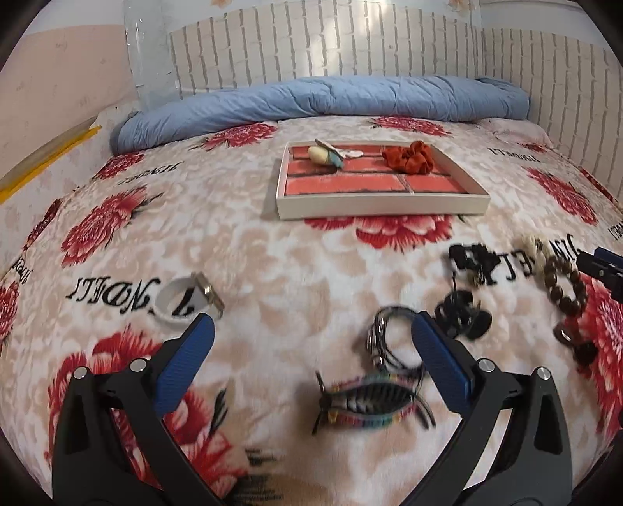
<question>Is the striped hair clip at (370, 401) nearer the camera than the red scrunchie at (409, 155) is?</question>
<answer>Yes.</answer>
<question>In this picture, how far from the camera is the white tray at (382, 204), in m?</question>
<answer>Close to 0.306 m.</answer>
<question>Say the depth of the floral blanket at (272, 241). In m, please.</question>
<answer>Its depth is about 0.289 m.</answer>
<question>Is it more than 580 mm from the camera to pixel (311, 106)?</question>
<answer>Yes.</answer>
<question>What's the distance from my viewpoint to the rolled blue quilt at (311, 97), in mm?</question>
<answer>758 mm, roughly.</answer>
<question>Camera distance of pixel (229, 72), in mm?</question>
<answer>Close to 975 mm.</answer>
